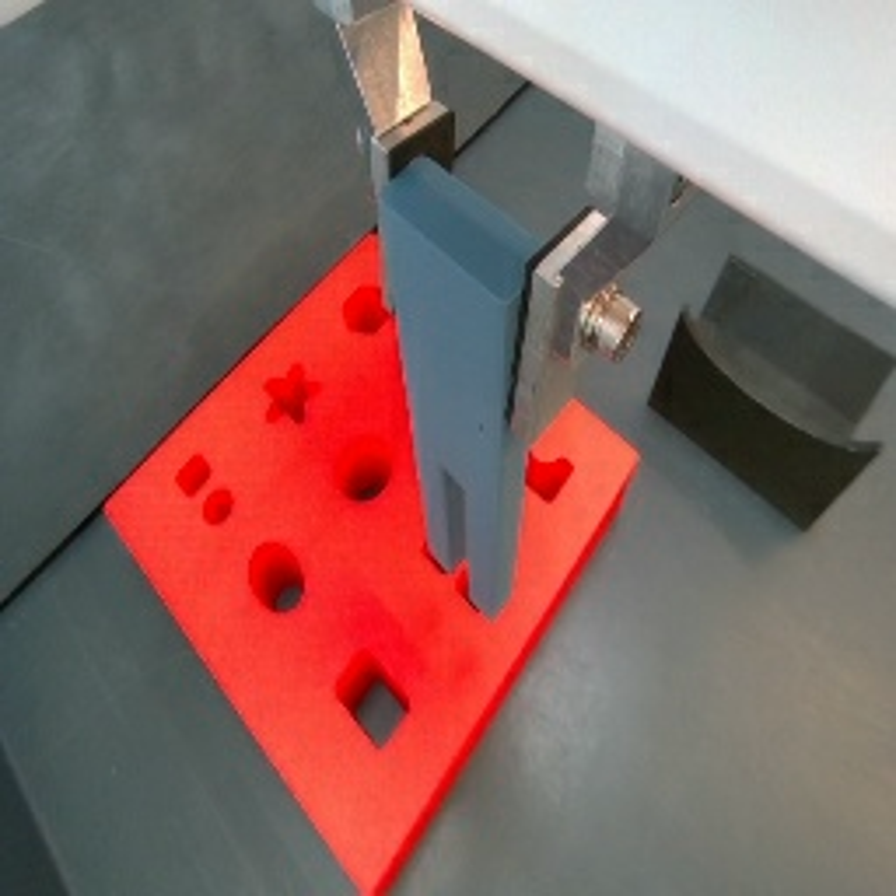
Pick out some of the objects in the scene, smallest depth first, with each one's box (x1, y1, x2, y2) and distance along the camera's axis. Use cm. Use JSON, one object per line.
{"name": "red board with holes", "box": [105, 238, 637, 892], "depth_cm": 31.7}
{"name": "black curved block", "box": [651, 259, 892, 528], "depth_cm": 38.9}

